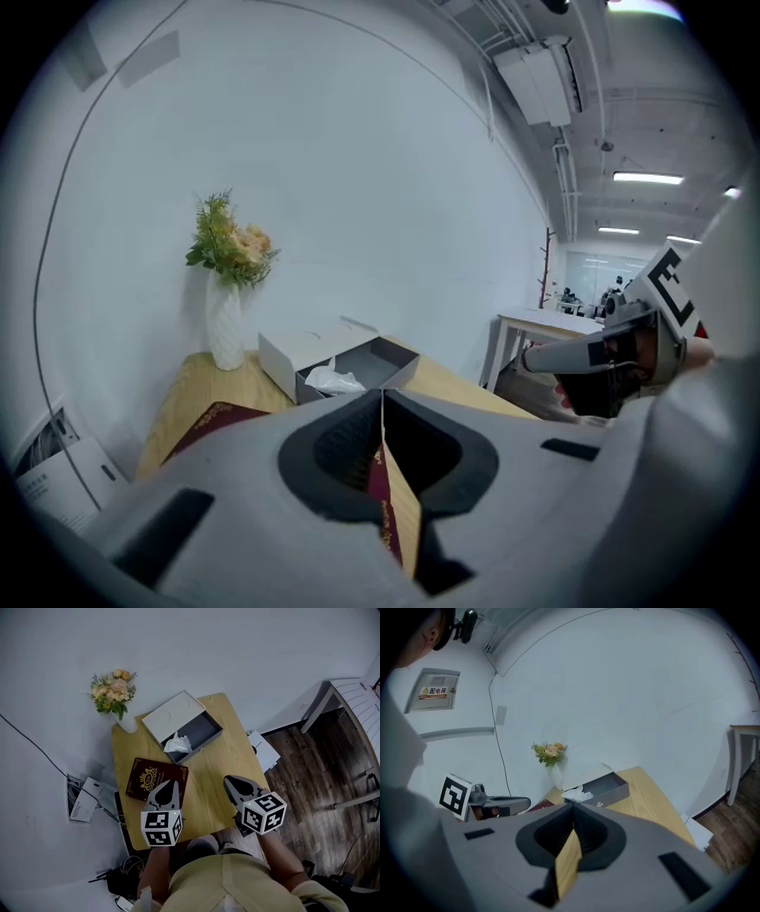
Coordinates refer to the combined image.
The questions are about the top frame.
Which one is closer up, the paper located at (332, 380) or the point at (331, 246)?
the paper located at (332, 380)
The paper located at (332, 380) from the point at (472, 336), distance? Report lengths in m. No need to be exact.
0.99 metres
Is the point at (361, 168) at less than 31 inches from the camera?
yes
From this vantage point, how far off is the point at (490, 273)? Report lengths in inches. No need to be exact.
39 inches
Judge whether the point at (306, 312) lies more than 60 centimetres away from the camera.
no
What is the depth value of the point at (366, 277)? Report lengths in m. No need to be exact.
0.54 metres
